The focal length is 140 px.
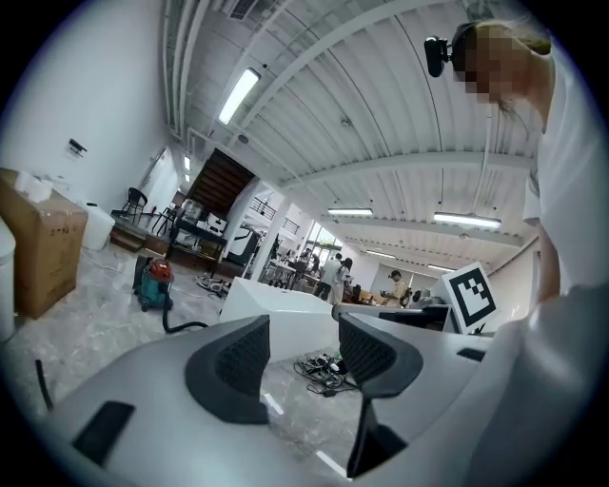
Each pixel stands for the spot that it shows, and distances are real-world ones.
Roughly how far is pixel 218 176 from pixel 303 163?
255.7 centimetres

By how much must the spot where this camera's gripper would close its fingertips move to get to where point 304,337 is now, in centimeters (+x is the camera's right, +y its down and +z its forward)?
(0.6, 93.5, 129.5)

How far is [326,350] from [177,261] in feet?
10.547

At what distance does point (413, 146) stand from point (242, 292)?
2696 mm

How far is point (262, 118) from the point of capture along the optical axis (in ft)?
6.165

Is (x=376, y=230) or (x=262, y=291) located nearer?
(x=262, y=291)

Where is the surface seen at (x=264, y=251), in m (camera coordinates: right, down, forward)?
(-1.059, 0.155, 3.774)

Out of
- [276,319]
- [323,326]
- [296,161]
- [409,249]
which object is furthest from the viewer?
[409,249]

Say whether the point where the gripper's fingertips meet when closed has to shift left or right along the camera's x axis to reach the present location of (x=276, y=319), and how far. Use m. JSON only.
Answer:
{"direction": "left", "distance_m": 0.232}

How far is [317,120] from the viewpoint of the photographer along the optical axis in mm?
1654

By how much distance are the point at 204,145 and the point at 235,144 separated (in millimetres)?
1021

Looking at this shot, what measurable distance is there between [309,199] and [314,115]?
8.625 ft

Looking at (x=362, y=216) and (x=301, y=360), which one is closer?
(x=301, y=360)

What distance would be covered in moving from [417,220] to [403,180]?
4.325ft

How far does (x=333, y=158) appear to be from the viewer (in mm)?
2302

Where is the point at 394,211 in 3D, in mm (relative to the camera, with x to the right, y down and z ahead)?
(2090, -790, 2964)

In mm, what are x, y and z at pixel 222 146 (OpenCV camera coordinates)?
(-1801, -2214, 2565)

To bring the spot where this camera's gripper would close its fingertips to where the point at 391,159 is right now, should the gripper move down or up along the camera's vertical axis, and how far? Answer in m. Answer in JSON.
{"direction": "up", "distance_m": 1.309}

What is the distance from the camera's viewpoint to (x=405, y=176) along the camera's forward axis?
192.8 centimetres

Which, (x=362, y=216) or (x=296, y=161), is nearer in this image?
(x=296, y=161)

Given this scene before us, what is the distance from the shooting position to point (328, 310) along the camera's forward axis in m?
1.789

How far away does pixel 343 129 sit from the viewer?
5.469 feet

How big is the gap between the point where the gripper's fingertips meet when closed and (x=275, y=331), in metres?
1.241

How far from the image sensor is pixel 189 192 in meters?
3.696

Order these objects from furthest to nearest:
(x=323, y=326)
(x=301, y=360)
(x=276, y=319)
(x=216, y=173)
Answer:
(x=216, y=173)
(x=323, y=326)
(x=301, y=360)
(x=276, y=319)

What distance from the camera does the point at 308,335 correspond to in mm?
1448

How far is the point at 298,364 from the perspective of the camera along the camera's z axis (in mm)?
1226
